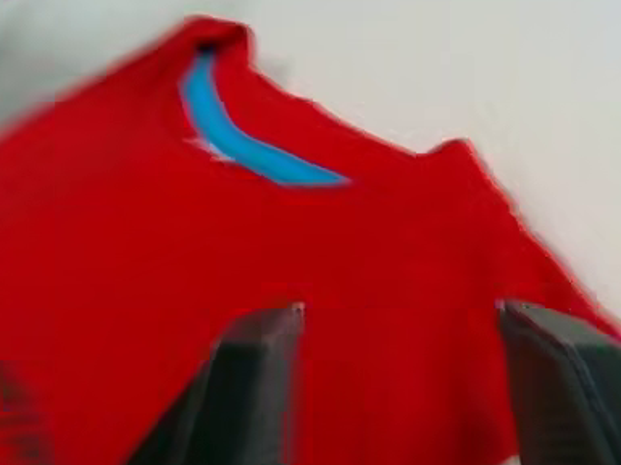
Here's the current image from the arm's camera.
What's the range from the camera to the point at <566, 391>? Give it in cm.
Somewhere near 6.7 centimeters.
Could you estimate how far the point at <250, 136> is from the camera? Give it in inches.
Roughly 7.9 inches from the viewpoint.
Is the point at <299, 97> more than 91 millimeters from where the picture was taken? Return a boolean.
True
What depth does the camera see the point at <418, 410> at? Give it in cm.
10.4 centimeters, roughly.
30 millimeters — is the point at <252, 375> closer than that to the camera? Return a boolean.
False
